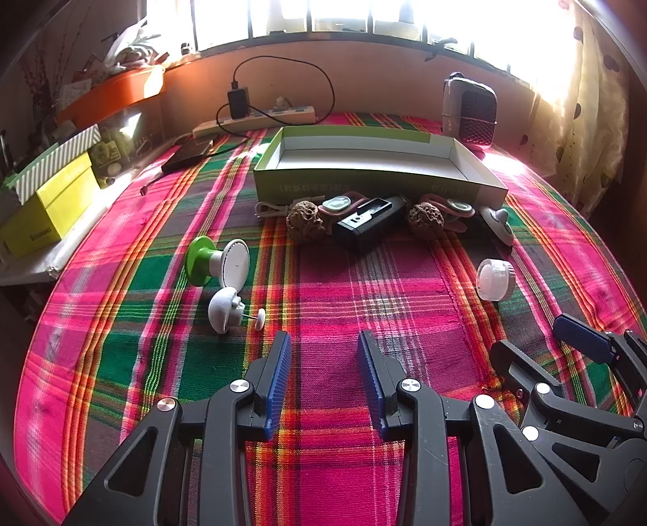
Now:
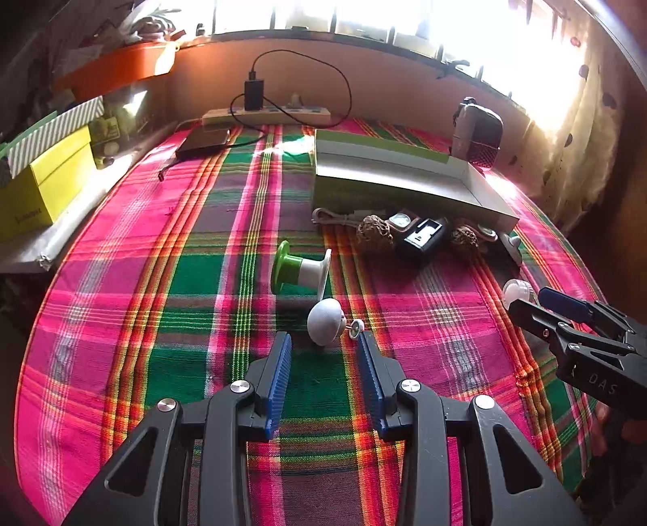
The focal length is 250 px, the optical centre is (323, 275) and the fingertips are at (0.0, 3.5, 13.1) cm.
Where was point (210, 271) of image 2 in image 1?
[160, 269]
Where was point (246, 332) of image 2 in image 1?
[171, 320]
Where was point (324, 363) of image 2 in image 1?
[227, 351]
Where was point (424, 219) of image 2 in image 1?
[370, 199]
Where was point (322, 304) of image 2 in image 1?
[217, 294]
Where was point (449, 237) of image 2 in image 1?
[406, 216]
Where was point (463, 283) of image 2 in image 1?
[421, 268]
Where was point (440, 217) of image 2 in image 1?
[395, 195]
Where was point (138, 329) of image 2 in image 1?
[102, 318]
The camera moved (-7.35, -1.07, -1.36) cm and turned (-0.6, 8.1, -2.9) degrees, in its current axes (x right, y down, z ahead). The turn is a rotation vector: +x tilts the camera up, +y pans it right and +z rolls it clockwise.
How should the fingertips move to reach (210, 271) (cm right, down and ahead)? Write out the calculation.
Same point in image 1: (160, 269)
Lens distortion: too large to triangulate
Estimated depth ≈ 16.2 cm
Right of the camera ≈ -7.8 cm
Down from the camera ≈ -0.3 cm
From the fingertips = (right, down, depth) - fingertips = (-7.8, -0.3, 16.2) - (0.0, 3.5, 13.1) = (-7.8, -3.8, 3.1) cm
Between the fingers? no
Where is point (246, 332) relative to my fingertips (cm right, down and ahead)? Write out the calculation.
Same point in image 1: (171, 320)
Lens distortion: too large to triangulate
Estimated depth ≈ 13.7 cm
Right of the camera ≈ -4.4 cm
Down from the camera ≈ 3.3 cm
From the fingertips = (right, down, depth) - fingertips = (-4.4, 3.3, 13.7) - (0.0, 3.5, 13.1) = (-4.4, -0.2, 0.6) cm
Between the fingers? maybe
